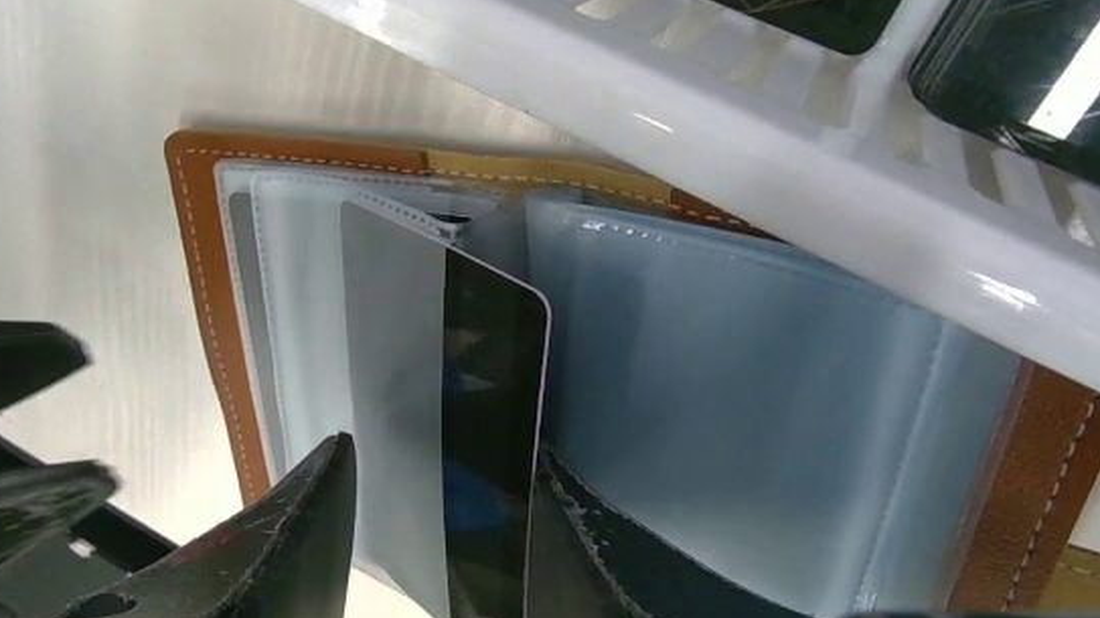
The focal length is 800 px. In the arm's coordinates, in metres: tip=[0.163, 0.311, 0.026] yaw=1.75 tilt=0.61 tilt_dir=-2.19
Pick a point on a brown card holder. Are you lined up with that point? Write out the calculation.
Brown card holder: pixel (1048, 446)
Where the gripper would land, going straight down: (435, 450)
Offset right in the image ≈ 0.088 m
Offset up in the image ≈ 0.031 m
Image right, in the arm's axes = (cos(yaw), sin(yaw)) = (cos(1.75), sin(1.75)) = (-0.178, 0.984)
Image up, in the arm's axes = (-sin(yaw), cos(yaw)) = (-0.984, -0.178)
Move = offset right · image right + offset up · image up = 0.088 · (-0.178, 0.984) + 0.031 · (-0.984, -0.178) = (-0.046, 0.081) m
New position = tip + move = (0.163, 0.311) + (-0.046, 0.081) = (0.117, 0.392) m
Distance to move = √((-0.046)² + 0.081²) = 0.093 m
Lined up (within 0.02 m)? 0.093 ≥ 0.02, so no
